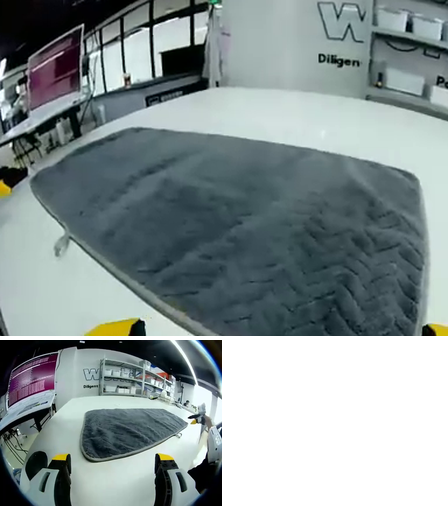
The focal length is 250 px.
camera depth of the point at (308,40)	7.8 ft
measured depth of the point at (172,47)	13.1 ft
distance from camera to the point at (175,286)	0.6 ft
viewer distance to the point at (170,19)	12.5 ft
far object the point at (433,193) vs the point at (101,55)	The point at (101,55)
